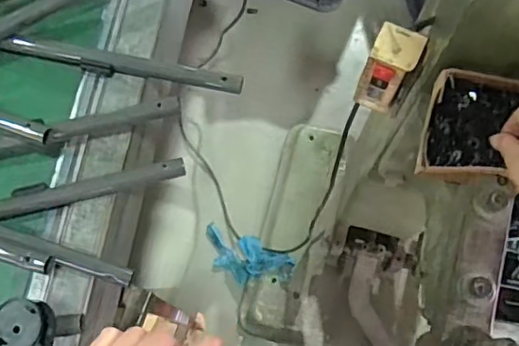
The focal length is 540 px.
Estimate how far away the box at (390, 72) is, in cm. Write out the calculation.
Opposite edges: (406, 28), (372, 110)
True span ≈ 10.1 cm
Span in pixels = √((406 − 372)² + (110 − 28)²) = 89 px
Depth = focal length × true span ÷ span in pixels = 540 × 10.1 ÷ 89 = 61.3 cm
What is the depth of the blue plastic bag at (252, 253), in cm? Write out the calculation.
Opposite edges: (206, 236), (295, 263)
True span ≈ 23.1 cm
Span in pixels = √((295 − 206)² + (263 − 236)²) = 93 px
Depth = focal length × true span ÷ span in pixels = 540 × 23.1 ÷ 93 = 134.1 cm
